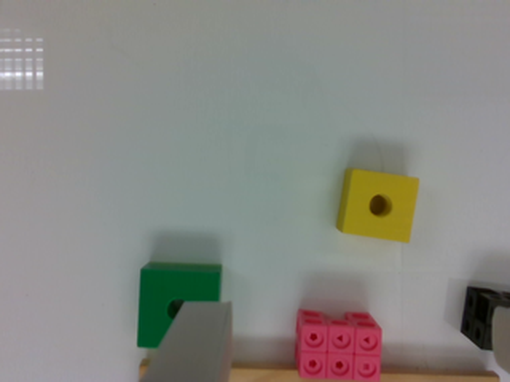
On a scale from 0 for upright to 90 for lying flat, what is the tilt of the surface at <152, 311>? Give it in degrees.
87

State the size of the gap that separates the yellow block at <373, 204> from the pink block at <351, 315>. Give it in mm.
62

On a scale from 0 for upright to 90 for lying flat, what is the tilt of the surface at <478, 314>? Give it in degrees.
6

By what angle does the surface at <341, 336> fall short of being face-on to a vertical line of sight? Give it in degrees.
3

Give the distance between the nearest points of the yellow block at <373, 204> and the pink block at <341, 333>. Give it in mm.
63

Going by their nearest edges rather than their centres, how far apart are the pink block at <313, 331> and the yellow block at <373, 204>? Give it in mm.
63

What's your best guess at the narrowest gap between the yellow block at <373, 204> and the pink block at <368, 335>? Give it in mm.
61

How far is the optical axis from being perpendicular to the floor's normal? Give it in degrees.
89

